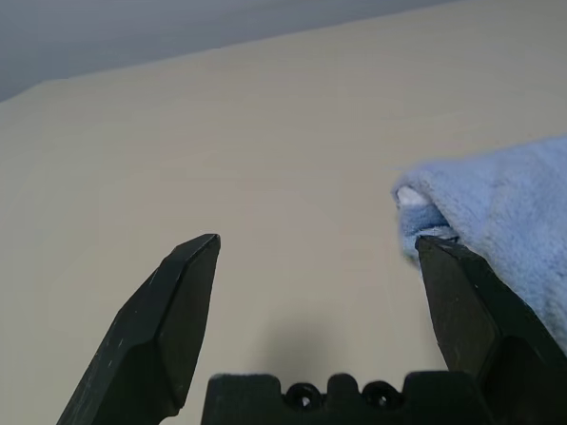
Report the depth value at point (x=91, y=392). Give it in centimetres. 6.6 centimetres
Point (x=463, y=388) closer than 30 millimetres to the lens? No
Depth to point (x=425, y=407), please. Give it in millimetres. 61 millimetres
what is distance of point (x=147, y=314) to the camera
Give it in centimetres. 8.2 centimetres
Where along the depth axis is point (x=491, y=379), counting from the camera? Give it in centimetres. 8.1 centimetres
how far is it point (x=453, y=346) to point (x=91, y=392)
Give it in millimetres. 85 millimetres
